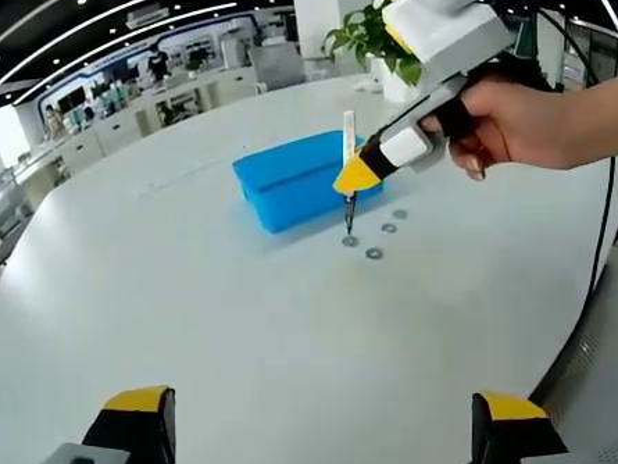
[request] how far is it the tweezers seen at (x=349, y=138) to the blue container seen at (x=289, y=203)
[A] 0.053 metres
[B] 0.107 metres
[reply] B
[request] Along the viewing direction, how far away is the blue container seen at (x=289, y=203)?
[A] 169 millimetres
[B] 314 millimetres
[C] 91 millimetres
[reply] B
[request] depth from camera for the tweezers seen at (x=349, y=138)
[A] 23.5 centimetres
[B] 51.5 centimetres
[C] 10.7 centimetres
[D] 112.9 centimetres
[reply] A
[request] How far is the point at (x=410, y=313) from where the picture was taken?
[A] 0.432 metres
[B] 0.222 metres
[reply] B
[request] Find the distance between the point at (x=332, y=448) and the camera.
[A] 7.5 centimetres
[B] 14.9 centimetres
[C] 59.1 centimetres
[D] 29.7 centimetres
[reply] B
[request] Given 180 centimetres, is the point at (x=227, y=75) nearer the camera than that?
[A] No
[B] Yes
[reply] A
